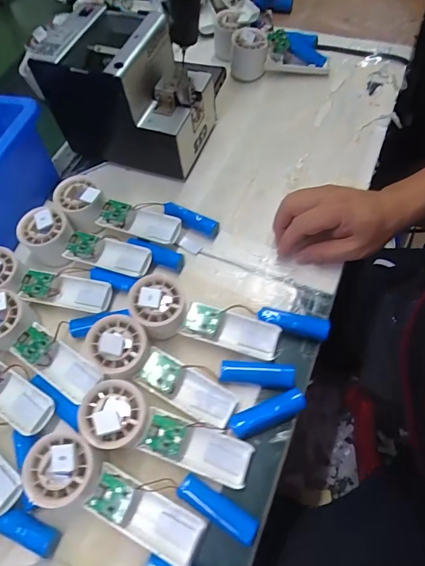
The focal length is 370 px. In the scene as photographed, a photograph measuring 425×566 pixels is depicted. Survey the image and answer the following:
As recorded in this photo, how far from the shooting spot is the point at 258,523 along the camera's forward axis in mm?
322

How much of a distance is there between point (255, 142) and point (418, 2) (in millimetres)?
382

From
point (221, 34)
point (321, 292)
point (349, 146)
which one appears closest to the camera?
point (321, 292)

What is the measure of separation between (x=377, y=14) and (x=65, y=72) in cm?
51.4

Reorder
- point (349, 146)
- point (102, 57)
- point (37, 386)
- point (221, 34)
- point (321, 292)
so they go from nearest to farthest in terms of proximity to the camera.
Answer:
1. point (37, 386)
2. point (321, 292)
3. point (102, 57)
4. point (349, 146)
5. point (221, 34)

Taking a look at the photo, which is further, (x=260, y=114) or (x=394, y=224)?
(x=260, y=114)

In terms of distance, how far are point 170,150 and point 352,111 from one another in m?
0.27

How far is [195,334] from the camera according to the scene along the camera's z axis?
385 mm

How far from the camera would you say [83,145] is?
525 millimetres

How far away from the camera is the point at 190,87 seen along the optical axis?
18.25 inches

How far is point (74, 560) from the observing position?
331 mm

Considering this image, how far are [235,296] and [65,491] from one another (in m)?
0.25

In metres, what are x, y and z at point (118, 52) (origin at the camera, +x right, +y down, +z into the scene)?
(-0.113, -0.276, 0.446)

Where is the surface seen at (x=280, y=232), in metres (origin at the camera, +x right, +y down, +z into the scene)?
(0.080, -0.059, 0.436)

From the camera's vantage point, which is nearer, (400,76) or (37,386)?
(37,386)

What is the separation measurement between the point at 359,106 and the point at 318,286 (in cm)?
30.0

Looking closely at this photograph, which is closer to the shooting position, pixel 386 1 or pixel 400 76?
pixel 400 76

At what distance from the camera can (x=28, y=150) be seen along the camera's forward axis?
0.47 meters

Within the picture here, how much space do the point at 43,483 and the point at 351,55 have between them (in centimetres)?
69.1

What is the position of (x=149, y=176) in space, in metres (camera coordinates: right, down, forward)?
(-0.088, -0.149, 0.523)

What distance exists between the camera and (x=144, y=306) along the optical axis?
37.0cm

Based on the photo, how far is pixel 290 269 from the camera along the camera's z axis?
0.43 meters

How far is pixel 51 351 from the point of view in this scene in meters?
0.40
